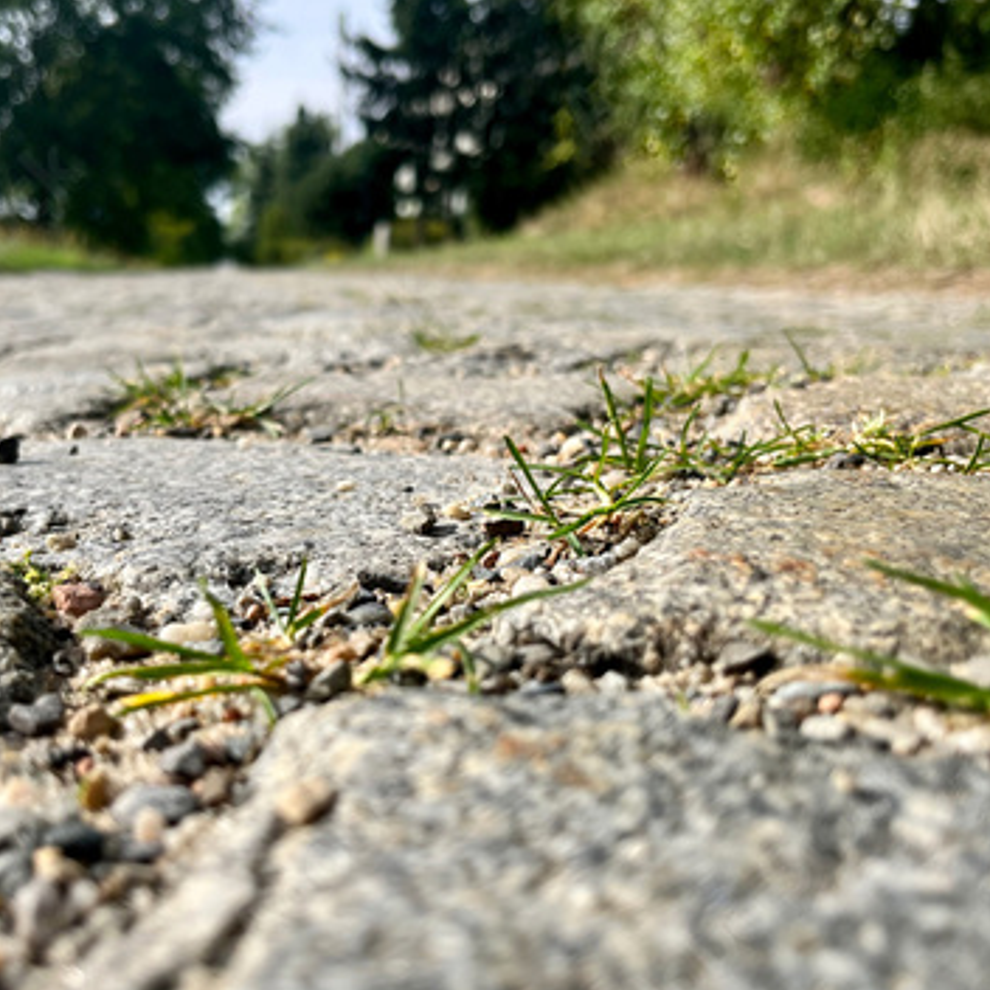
### What is the maximum extent of the small pebble at (156, 800)?
1.2 centimeters.

### Please estimate the real-world length of the weed growing in crack at (285, 639), taking its longest visible dimension.
8.2 centimeters.

### what's the real distance the green grass blade at (198, 696) to the small pebble at (156, 800)
2.4 centimeters.

